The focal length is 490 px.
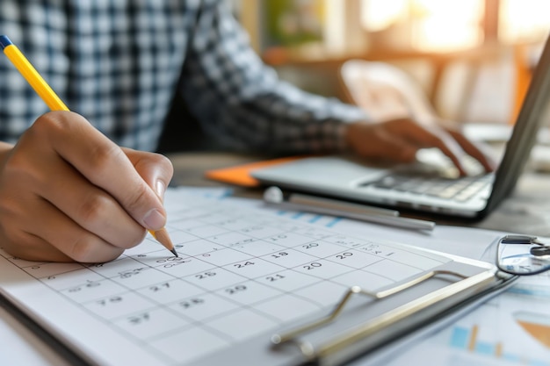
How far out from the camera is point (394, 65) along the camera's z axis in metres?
2.40

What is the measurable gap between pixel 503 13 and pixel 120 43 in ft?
6.72

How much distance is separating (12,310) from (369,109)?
5.39 ft

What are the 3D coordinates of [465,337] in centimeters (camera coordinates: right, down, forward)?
(10, 8, 25)

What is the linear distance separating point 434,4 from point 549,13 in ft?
1.85

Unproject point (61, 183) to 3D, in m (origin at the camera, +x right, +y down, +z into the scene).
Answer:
(-0.14, 0.00, 0.32)

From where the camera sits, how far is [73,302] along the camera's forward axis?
266mm

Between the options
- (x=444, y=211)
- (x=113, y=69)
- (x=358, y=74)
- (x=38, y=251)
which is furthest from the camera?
(x=358, y=74)

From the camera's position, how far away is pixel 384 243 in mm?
364

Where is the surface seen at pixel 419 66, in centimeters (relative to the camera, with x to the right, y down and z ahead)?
(71, -57, 241)

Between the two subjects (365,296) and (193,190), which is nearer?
(365,296)

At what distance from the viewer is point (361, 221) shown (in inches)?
18.5

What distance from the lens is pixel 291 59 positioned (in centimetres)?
217

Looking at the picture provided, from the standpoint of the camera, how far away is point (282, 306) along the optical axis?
0.84 feet

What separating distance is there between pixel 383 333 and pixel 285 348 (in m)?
0.05

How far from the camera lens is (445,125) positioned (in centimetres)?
72

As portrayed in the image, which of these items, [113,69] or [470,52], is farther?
[470,52]

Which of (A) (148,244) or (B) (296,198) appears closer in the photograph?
(A) (148,244)

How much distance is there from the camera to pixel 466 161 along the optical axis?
0.74 meters

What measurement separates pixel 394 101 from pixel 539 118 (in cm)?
143

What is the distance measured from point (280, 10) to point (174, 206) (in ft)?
6.56

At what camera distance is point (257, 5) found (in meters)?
2.30

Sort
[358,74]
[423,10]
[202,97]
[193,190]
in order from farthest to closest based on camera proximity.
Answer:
[423,10]
[358,74]
[202,97]
[193,190]
